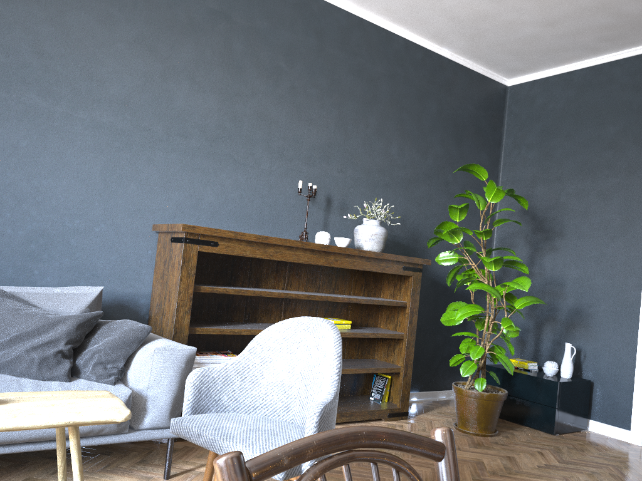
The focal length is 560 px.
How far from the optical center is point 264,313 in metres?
3.73

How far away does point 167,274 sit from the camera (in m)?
3.12

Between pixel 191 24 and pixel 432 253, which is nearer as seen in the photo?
pixel 191 24

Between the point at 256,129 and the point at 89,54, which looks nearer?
the point at 89,54

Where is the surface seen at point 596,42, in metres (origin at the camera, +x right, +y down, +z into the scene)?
(2.14, -1.61, 4.32)

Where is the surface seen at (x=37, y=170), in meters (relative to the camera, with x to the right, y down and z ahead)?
(-1.50, -0.42, 2.94)

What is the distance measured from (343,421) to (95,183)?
2136 millimetres

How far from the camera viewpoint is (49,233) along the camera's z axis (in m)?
2.98

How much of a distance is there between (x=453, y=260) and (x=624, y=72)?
205cm

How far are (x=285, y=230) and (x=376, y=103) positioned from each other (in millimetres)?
1297

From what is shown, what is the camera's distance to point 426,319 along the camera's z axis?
15.5 ft

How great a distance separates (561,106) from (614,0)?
121 cm

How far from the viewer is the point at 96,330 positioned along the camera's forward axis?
2537 millimetres

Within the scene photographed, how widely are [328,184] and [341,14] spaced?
1.26m

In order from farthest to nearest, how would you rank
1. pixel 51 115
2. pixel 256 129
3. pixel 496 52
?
1. pixel 496 52
2. pixel 256 129
3. pixel 51 115

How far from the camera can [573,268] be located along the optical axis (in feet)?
15.0

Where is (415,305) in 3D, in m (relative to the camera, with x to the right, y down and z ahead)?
(0.68, 0.41, 4.03)

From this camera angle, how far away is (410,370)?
402cm

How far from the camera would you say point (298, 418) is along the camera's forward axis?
2115 mm

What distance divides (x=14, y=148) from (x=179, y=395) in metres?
1.56

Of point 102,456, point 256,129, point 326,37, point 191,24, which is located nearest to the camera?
point 102,456

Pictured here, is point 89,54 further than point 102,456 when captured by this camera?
Yes

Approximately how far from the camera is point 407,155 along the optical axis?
14.9 feet
